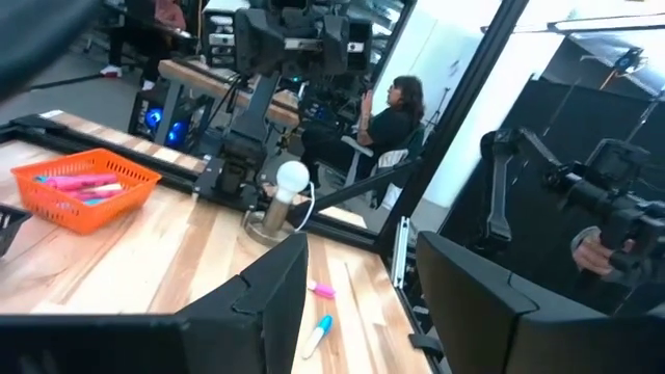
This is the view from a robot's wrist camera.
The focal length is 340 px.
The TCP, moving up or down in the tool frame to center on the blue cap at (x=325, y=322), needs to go 29 cm down.
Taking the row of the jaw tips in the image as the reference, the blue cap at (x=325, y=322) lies below it.
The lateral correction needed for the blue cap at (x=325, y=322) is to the left.
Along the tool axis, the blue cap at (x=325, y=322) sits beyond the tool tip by 29 cm.
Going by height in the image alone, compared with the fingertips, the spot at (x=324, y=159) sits higher.
